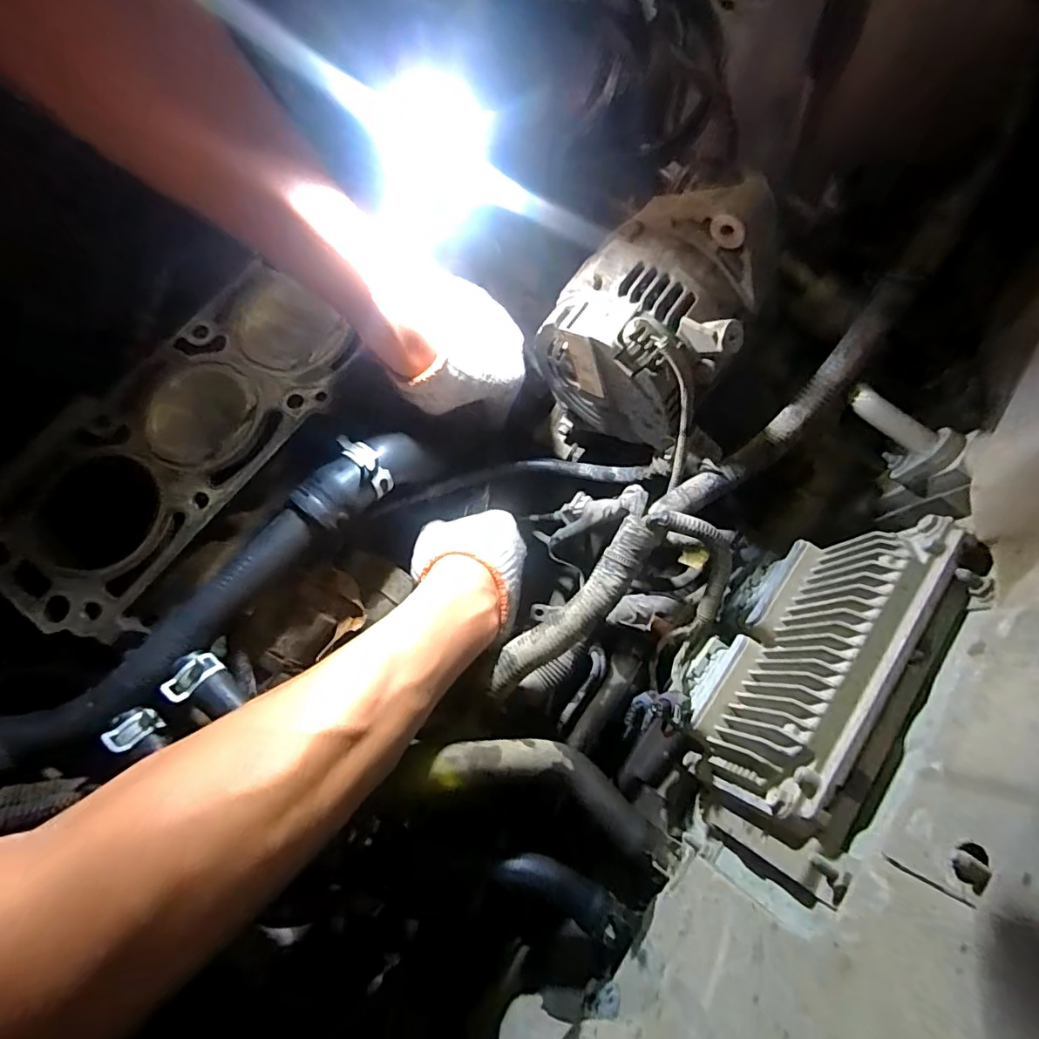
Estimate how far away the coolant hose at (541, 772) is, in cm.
35.3
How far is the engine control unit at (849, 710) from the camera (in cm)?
31.7
